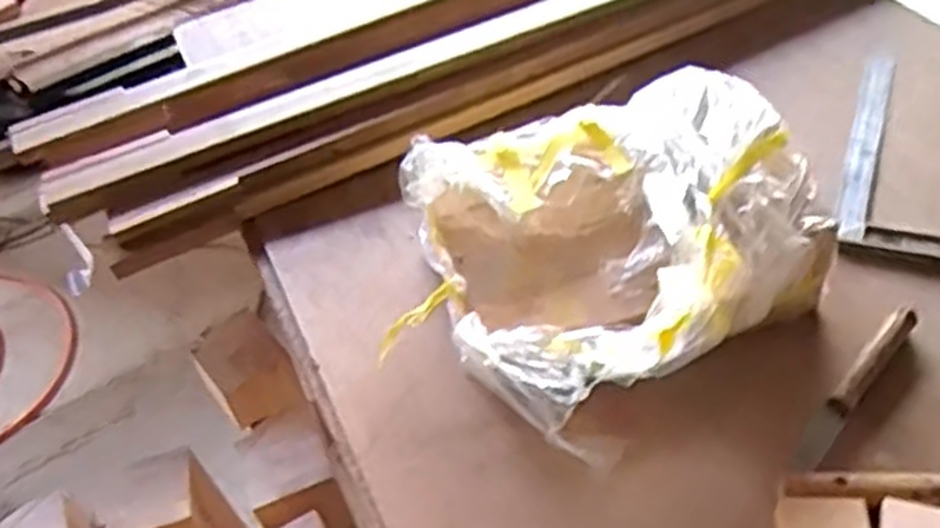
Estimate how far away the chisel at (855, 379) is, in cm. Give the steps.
Opposite edges: (910, 306), (793, 471)
Actual size ≈ 16.6 cm
Size in pixels = sqrt((910 - 793)^2 + (471 - 306)^2) = 202 px
Focal length ≈ 900 px
Depth = focal length * actual size / size in pixels = 900 * 16.6 / 202 = 74.0 cm
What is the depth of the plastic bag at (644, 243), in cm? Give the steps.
Opposite edges: (456, 349), (831, 219)
Actual size ≈ 35.4 cm
Size in pixels = sqrt((831 - 456)^2 + (349 - 219)^2) = 397 px
Depth = focal length * actual size / size in pixels = 900 * 35.4 / 397 = 80.3 cm
